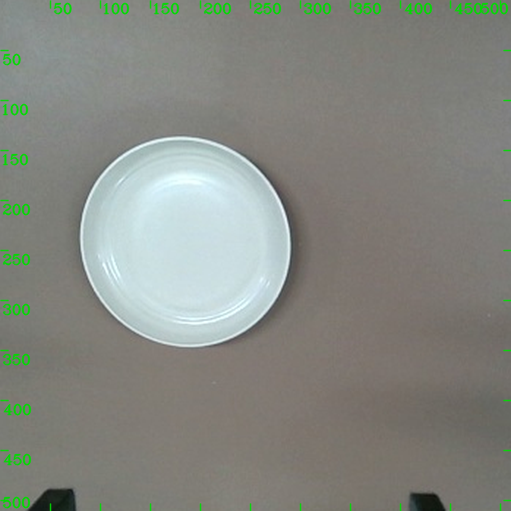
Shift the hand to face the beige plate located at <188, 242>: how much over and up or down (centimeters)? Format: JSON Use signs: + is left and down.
{"left_cm": 7.9, "down_cm": -7.0}
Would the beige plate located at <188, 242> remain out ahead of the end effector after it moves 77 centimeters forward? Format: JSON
{"value": false}
